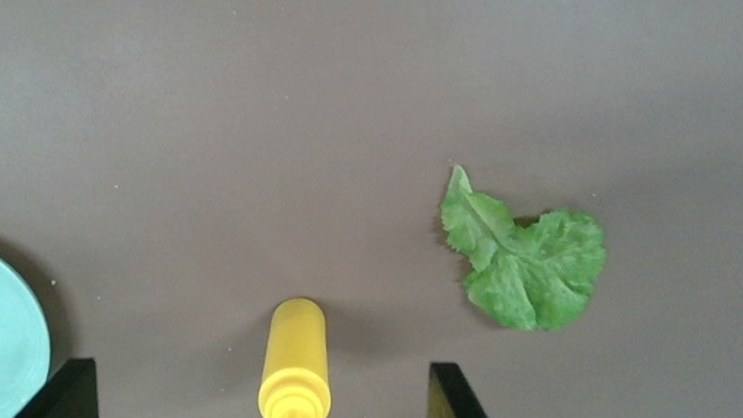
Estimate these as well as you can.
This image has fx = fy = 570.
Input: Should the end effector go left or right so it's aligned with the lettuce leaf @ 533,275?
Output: right
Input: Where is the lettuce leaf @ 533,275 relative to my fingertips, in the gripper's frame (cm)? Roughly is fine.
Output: 21 cm to the right, then 7 cm down, then 32 cm forward
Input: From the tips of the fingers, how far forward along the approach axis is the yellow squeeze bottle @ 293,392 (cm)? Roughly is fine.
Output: 19 cm
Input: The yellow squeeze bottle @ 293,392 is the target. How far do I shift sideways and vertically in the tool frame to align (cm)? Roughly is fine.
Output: 1 cm to the right, then 11 cm down
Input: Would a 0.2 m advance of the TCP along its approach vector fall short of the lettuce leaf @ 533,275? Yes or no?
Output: yes
